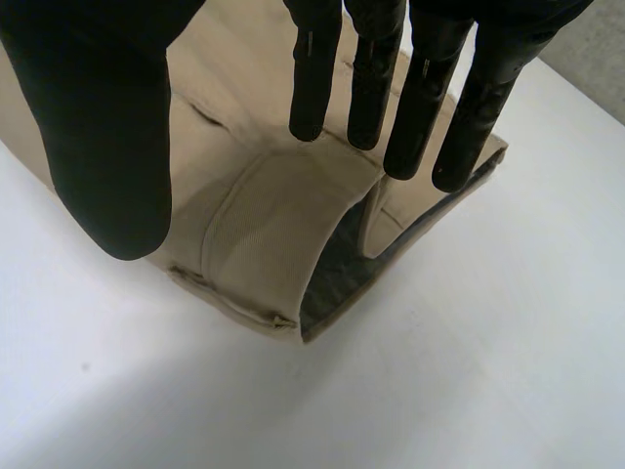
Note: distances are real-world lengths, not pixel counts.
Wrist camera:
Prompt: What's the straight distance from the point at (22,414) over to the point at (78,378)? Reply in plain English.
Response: The 3D distance between the point at (22,414) and the point at (78,378) comes to 0.022 m.

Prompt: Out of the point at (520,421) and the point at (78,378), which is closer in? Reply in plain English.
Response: Out of the point at (520,421) and the point at (78,378), closest to the camera is the point at (78,378).

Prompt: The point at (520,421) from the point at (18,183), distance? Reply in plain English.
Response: In the real scene, the point at (520,421) and the point at (18,183) are separated by 0.315 m, point to point.

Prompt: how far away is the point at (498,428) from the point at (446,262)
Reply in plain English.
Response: Going straight from the point at (446,262) to the point at (498,428) covers 0.108 m.

